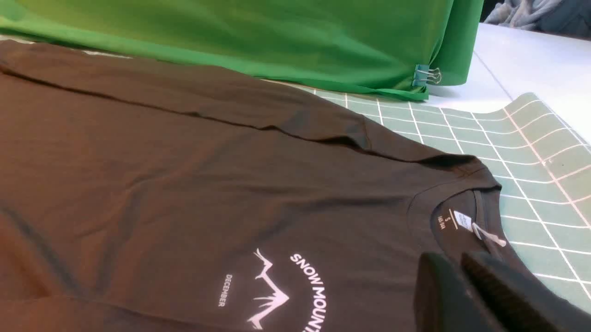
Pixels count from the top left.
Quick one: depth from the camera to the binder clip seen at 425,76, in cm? approximately 67.5 centimeters
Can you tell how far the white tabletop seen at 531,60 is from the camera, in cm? approximately 97.4 centimeters
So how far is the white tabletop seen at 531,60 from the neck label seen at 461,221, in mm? approximately 737 millimeters
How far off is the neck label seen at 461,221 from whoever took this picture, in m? approximately 0.416 meters
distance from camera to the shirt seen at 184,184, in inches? approximately 16.1 inches
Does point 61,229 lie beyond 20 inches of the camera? no
